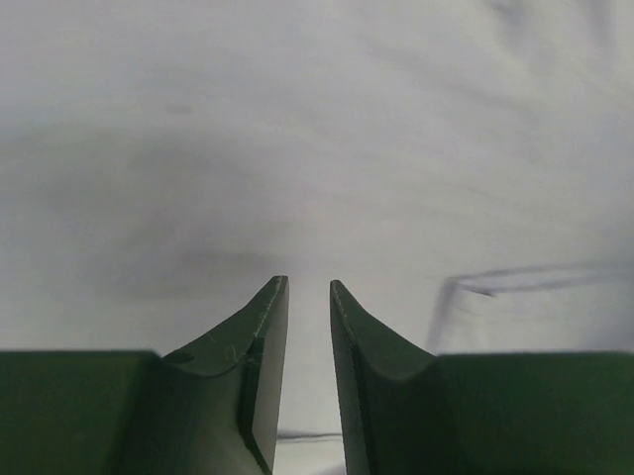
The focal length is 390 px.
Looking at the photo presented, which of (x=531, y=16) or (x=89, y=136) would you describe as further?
(x=531, y=16)

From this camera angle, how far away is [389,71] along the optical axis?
19.4 cm

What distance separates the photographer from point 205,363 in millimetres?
71

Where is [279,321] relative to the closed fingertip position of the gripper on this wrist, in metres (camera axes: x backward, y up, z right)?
(0.044, -0.004, -0.007)

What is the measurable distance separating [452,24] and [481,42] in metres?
0.019

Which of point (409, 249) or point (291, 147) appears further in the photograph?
point (409, 249)

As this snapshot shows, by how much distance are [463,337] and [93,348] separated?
204 millimetres

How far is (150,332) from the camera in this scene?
19.5cm

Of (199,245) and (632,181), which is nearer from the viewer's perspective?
(199,245)

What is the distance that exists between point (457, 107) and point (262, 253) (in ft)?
0.420

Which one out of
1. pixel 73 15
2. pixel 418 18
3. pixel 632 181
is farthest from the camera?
pixel 632 181

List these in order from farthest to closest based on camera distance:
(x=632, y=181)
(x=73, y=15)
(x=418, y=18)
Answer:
1. (x=632, y=181)
2. (x=418, y=18)
3. (x=73, y=15)

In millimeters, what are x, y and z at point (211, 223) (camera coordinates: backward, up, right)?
(-191, 9, -48)

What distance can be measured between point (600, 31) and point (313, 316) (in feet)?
0.728

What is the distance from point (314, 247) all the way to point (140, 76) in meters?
0.115

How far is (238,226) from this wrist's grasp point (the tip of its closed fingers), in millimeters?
62

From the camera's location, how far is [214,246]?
0.635ft

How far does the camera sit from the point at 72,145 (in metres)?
0.173

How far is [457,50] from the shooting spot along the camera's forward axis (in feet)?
0.650

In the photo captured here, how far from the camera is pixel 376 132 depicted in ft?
0.650

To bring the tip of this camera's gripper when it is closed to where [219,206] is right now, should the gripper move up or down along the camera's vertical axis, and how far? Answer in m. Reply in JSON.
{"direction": "up", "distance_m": 0.035}

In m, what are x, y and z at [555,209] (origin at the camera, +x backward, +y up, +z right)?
(-0.226, 0.019, 0.145)

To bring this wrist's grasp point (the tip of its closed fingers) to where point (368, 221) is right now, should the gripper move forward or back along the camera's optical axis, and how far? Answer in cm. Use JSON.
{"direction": "forward", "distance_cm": 5.7}

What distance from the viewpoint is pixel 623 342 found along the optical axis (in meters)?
0.255

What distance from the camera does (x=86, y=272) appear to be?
18.4cm

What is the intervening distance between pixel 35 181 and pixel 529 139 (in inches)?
9.92

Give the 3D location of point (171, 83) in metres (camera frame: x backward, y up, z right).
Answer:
(-0.176, 0.072, -0.063)
